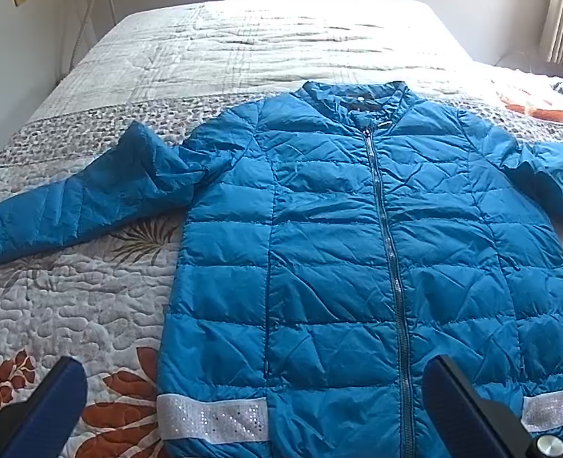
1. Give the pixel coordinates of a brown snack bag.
No brown snack bag in this image.
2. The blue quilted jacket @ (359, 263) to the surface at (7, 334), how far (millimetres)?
415
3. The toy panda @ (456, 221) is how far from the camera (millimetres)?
No toy panda in view.
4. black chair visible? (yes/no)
No.
